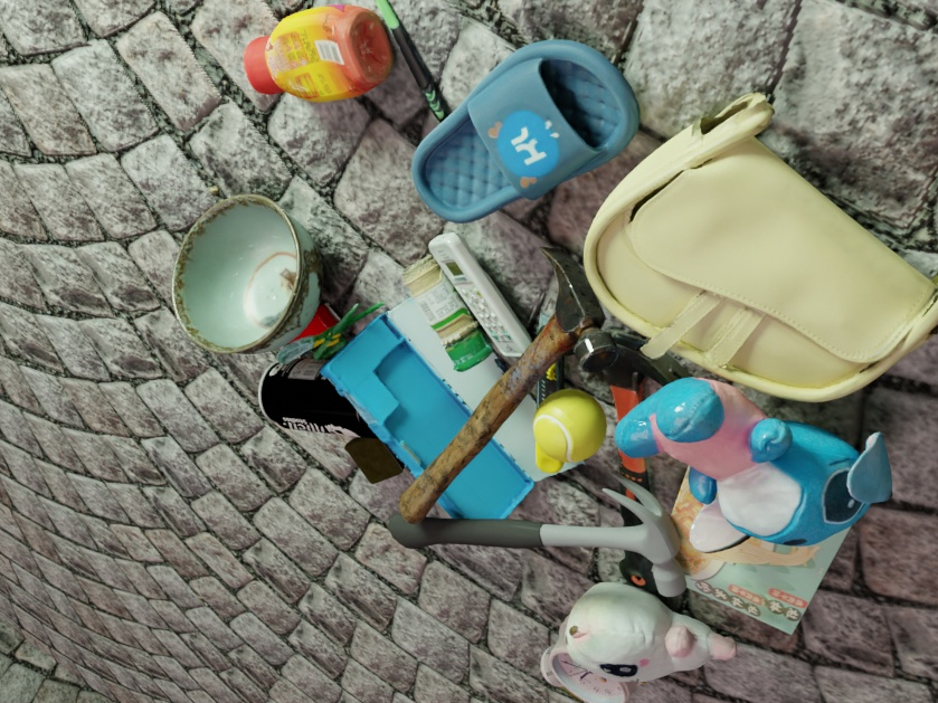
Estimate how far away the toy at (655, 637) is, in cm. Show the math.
Edges: (589, 589), (729, 659)
True size across the view ≈ 16.6 cm
Size in pixels = √((729 - 589)² + (659 - 589)²) = 157 px
Focal length ≈ 1030 px
Depth = focal length · true size / size in pixels = 1030 · 16.6 / 157 = 108.9 cm
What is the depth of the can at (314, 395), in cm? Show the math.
Edges: (262, 411), (366, 423)
True size across the view ≈ 11.4 cm
Size in pixels = √((366 - 262)² + (423 - 411)²) = 105 px
Depth = focal length · true size / size in pixels = 1030 · 11.4 / 105 = 111.8 cm
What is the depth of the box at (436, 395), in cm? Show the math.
Edges: (369, 322), (526, 495)
True size across the view ≈ 23.3 cm
Size in pixels = √((526 - 369)² + (495 - 322)²) = 234 px
Depth = focal length · true size / size in pixels = 1030 · 23.3 / 234 = 102.6 cm
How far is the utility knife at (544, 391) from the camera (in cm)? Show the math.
Edges: (550, 365), (549, 474)
True size across the view ≈ 10.3 cm
Size in pixels = √((550 - 549)² + (474 - 365)²) = 109 px
Depth = focal length · true size / size in pixels = 1030 · 10.3 / 109 = 97.3 cm
